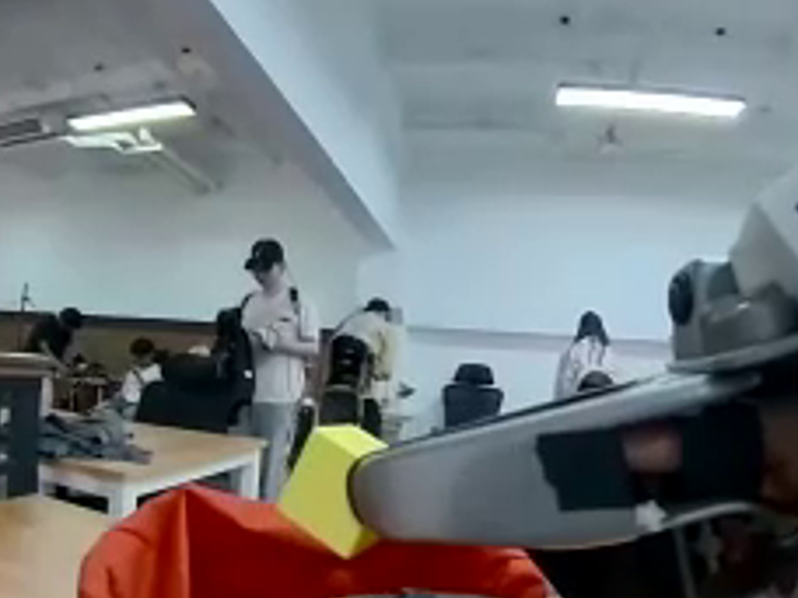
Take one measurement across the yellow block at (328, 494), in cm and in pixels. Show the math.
Actual size: about 3.7 cm
Endpoints: (325, 542), (334, 424)
Size in pixels = sqrt((334 - 325)^2 + (542 - 424)^2) = 118 px
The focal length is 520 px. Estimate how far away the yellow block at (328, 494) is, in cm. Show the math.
Depth = focal length * actual size / size in pixels = 520 * 3.7 / 118 = 16.3 cm
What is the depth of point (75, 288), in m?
4.669
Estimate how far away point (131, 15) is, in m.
3.041
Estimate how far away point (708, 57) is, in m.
3.155
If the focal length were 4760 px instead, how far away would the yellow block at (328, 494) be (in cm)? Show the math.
Depth = focal length * actual size / size in pixels = 4760 * 3.7 / 118 = 149.3 cm
